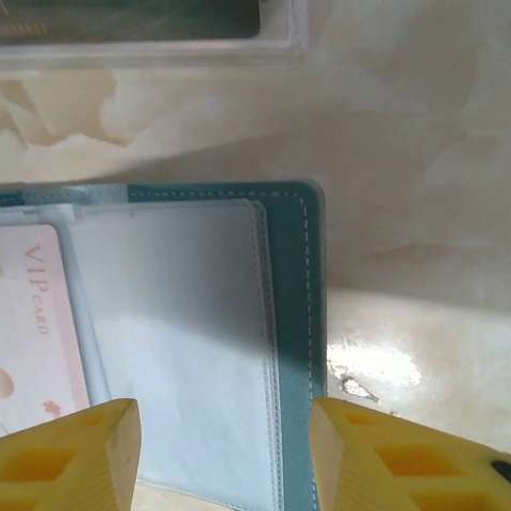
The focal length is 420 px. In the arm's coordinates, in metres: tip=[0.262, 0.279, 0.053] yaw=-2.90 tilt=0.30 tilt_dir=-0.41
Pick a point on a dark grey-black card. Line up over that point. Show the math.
Dark grey-black card: pixel (95, 15)
Spot straight below the gripper: (249, 355)
Error right in the picture ≈ -0.042 m
Error up in the picture ≈ 0.092 m
Picture right, in the arm's axes = (cos(yaw), sin(yaw)) = (cos(-2.90), sin(-2.90)) = (-0.971, -0.239)
Picture up, in the arm's axes = (-sin(yaw), cos(yaw)) = (0.239, -0.971)
Move = error right × picture right + error up × picture up = -0.042 × (-0.971, -0.239) + 0.092 × (0.239, -0.971) = (0.063, -0.079) m
Target = tip + move = (0.262, 0.279) + (0.063, -0.079) = (0.325, 0.200) m
Distance to move = √(0.063² + (-0.079)²) = 0.101 m
Lined up already (within 0.02 m)? 0.101 ≥ 0.02, so no
